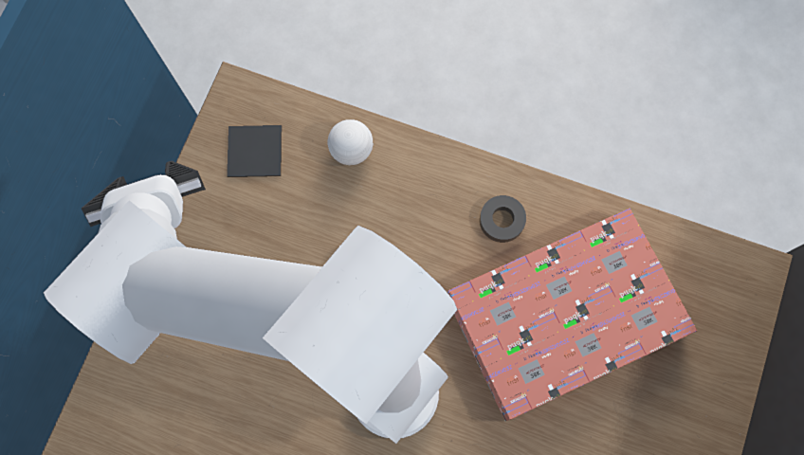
If I'm looking through this camera, how far away is the tile at <254, 151>?
a. 255 centimetres
b. 88 centimetres
c. 126 centimetres
d. 179 centimetres
c.
If I'm looking through this camera, how far away is the box at <569, 314>?
a. 65 centimetres
b. 113 centimetres
b.
If I'm looking through this camera, how far away is the point at <636, 321>?
a. 113 centimetres
b. 241 centimetres
a.
If I'm looking through this camera, how far away is the point at <652, 198>?
a. 208 centimetres
b. 334 centimetres
a.
If I'm looking through this camera, how far away is the ball at <350, 142>?
a. 119 centimetres
b. 41 centimetres
c. 70 centimetres
d. 203 centimetres
a.
If I'm looking through this camera, how far away is the point at <3, 298>?
a. 170 centimetres
b. 119 centimetres
c. 84 centimetres
b.
Report the depth value at the point at <756, 22>.
a. 596 centimetres
b. 220 centimetres
c. 981 centimetres
d. 362 centimetres
b.
